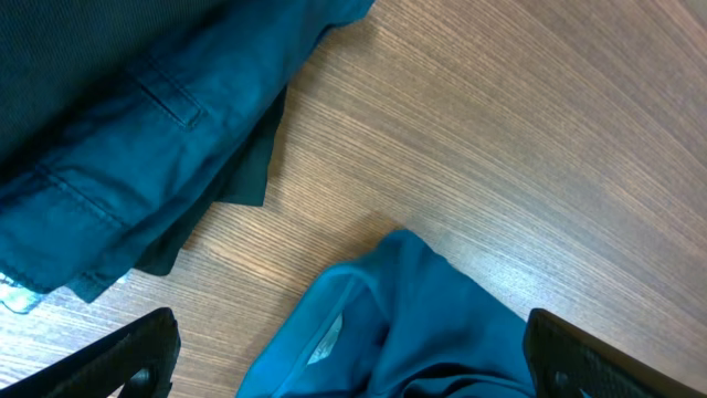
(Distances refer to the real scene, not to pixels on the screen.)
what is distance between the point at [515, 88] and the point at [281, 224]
A string stretched from the point at [515, 88] to the point at [281, 224] would measure 8.6 in.
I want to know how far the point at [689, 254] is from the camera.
The point at [689, 254] is at a depth of 14.9 in.
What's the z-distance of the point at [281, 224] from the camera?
The point at [281, 224] appears at a camera distance of 10.4 in.
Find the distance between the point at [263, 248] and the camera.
The distance between the lens and the point at [263, 248] is 10.3 in.
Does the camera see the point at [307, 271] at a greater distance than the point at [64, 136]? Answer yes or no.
yes
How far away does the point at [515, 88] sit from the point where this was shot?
In this image, the depth of the point at [515, 88] is roughly 11.5 in.
